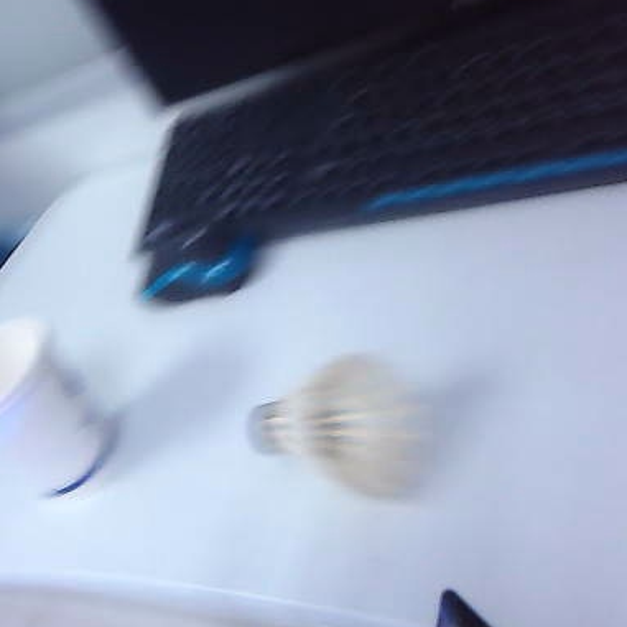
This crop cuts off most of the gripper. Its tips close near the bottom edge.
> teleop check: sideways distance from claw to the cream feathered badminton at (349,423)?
Right: 6.7 centimeters
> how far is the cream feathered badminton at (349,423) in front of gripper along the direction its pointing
21.4 centimeters
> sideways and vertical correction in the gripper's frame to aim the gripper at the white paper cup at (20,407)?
Left: 9.7 centimeters; down: 15.8 centimeters
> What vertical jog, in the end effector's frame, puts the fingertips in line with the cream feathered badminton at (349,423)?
Down: 14.8 centimeters
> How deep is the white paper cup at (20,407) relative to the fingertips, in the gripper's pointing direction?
23.6 centimeters
